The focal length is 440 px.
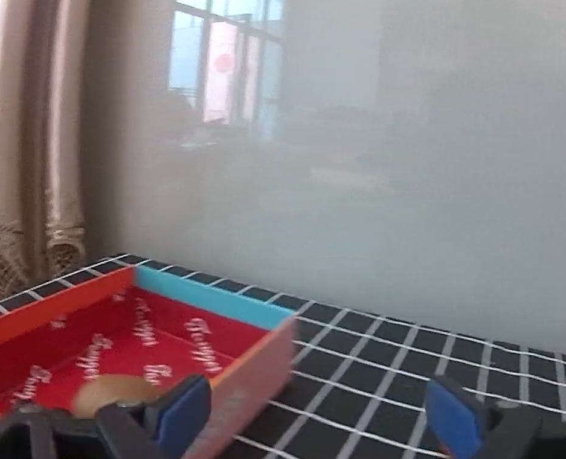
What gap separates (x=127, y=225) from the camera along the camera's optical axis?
67.8 cm

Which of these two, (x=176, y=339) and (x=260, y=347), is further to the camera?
(x=176, y=339)

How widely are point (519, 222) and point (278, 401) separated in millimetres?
309

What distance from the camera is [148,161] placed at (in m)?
0.64

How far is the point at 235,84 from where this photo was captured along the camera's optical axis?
1.818 feet

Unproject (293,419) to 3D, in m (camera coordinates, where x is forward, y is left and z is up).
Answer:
(0.298, -0.006, -0.134)

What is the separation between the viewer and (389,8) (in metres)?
0.45

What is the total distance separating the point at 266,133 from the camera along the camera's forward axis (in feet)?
1.79

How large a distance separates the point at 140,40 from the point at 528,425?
682 mm

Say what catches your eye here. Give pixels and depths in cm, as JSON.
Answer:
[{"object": "checked tablecloth", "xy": [391, 386], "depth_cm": 34.4}]

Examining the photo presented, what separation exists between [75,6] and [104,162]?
0.843ft

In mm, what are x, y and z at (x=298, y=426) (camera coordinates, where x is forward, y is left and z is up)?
(292, -9, -136)

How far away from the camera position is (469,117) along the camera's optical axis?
43.7cm

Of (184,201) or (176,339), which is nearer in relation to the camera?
(176,339)

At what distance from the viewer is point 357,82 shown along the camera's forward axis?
0.48 meters

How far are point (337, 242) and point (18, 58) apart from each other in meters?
0.54

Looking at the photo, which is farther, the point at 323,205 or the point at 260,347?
the point at 323,205

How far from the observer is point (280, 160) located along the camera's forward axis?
1.782 feet
